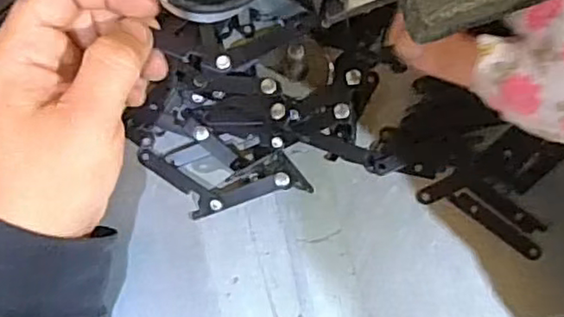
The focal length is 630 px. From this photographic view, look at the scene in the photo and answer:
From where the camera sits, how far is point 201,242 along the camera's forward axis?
0.329 m

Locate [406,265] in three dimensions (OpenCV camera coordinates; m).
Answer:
(0.064, 0.055, 0.330)

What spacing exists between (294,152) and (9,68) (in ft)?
0.495

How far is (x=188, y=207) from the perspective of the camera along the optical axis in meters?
0.331

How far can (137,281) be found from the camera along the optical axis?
327mm

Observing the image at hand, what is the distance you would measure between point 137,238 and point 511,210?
0.197m

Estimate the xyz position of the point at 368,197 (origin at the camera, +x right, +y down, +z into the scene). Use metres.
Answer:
(0.045, 0.020, 0.335)

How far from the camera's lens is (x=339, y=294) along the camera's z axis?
0.327m

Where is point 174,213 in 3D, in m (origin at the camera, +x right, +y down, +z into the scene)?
(-0.056, 0.028, 0.331)

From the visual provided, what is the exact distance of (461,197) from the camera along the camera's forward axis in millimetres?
336

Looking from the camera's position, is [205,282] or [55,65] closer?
[55,65]

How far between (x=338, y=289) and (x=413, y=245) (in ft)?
0.149

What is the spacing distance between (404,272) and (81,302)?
0.160m

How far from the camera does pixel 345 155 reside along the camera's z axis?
13.23 inches

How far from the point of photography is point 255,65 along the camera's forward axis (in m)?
0.329

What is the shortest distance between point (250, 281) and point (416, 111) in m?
0.126

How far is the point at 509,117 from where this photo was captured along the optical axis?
0.244m

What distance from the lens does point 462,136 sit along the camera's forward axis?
33.9 centimetres

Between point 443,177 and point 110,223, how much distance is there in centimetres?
17.6

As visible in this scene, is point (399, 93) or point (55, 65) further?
point (399, 93)
